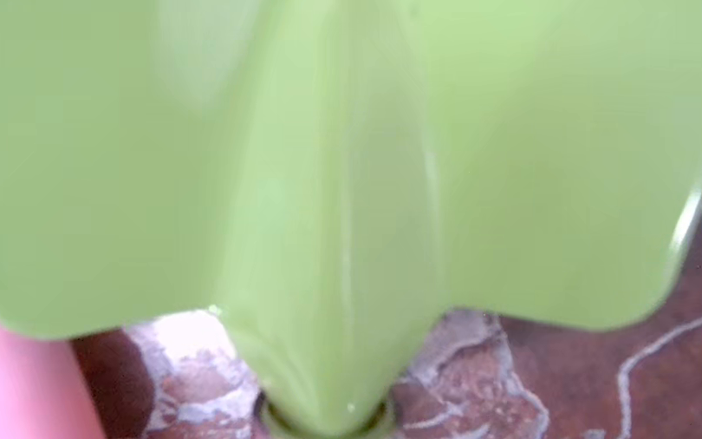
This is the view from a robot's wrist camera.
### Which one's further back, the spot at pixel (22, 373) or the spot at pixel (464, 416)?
the spot at pixel (464, 416)

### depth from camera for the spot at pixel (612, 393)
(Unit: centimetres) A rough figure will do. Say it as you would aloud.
twelve centimetres

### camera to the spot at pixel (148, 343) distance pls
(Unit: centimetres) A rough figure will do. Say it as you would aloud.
twelve centimetres

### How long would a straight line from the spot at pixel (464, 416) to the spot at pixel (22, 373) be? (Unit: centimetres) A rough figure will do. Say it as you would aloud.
nine centimetres

